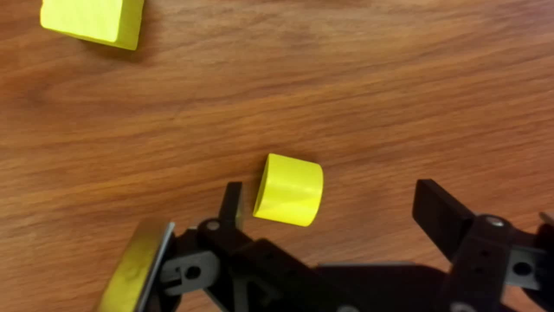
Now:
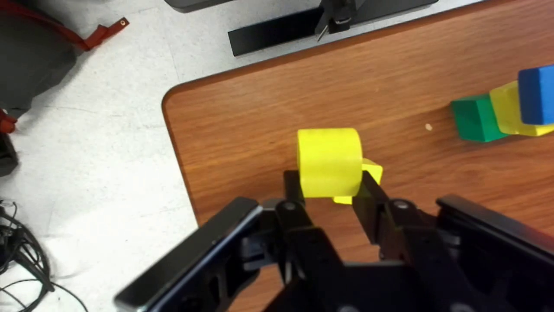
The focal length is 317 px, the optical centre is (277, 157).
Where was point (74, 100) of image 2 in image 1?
out of view
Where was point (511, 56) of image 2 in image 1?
out of view
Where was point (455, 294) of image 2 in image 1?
on the gripper
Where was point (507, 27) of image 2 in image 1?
out of view
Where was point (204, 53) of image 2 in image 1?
out of view
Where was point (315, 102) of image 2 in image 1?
out of view
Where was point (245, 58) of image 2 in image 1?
out of view
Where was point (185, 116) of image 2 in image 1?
out of view
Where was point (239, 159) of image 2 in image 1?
out of view
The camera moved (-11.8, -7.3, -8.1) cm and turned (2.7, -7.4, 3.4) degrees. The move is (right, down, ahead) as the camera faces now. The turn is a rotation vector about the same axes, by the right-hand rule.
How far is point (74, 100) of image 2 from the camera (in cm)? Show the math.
Same point in image 1: out of view, so can't triangulate
Depth ≈ 95.3 cm
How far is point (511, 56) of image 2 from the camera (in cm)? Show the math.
Same point in image 1: out of view, so can't triangulate
Depth ≈ 23.4 cm
